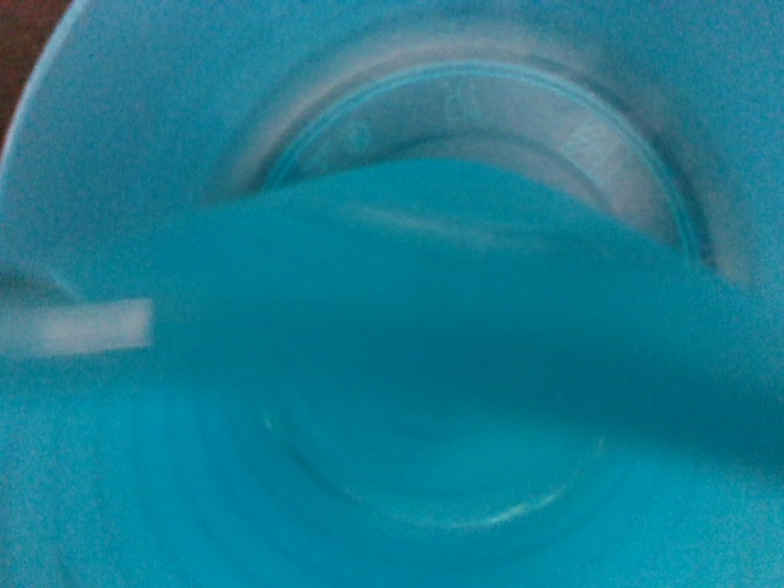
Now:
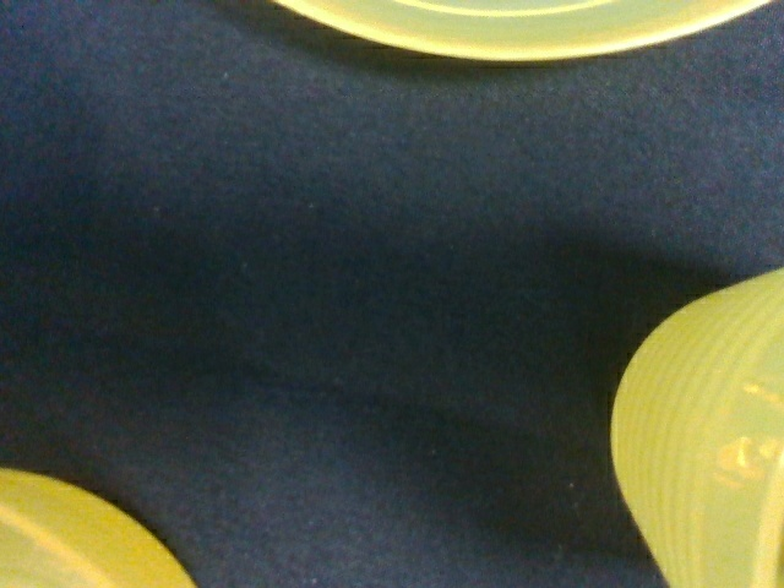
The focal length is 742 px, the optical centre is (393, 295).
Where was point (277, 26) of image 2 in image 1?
out of view
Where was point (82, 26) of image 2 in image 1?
out of view
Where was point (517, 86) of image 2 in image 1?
out of view
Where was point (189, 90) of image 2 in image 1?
out of view
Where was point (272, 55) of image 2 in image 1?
out of view
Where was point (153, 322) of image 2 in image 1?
out of view
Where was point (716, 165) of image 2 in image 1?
out of view
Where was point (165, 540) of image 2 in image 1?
out of view
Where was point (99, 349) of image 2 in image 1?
out of view
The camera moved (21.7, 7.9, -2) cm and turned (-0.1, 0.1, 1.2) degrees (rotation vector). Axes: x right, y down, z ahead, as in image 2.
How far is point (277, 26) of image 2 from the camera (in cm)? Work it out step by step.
Same point in image 1: out of view, so can't triangulate
Depth by eye ≈ 14.9 cm
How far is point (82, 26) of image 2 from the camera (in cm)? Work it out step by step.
Same point in image 1: out of view, so can't triangulate
Depth by eye ≈ 15.0 cm
